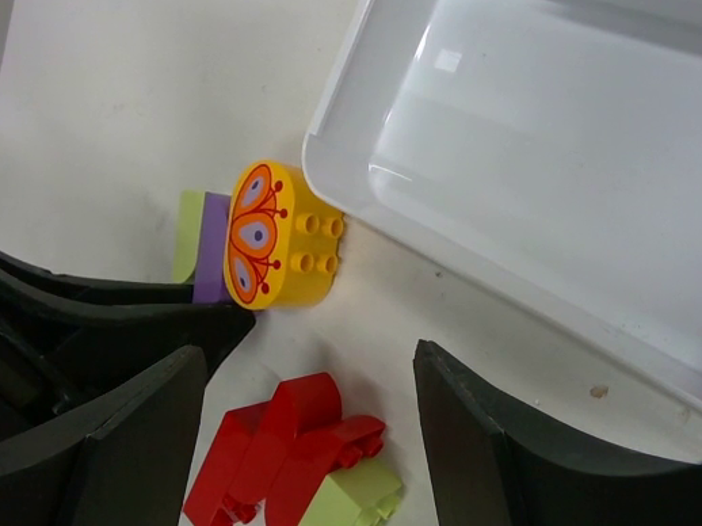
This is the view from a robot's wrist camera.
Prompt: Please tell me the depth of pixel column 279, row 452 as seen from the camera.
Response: 0.22 meters

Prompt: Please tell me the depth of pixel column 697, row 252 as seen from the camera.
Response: 0.16 meters

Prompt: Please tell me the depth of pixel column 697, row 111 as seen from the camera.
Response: 0.16 meters

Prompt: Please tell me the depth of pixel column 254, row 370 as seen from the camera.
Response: 0.27 meters

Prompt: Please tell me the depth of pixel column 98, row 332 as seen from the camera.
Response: 0.19 meters

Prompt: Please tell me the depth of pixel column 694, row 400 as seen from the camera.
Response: 0.13 meters

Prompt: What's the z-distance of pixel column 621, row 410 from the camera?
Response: 0.17 meters

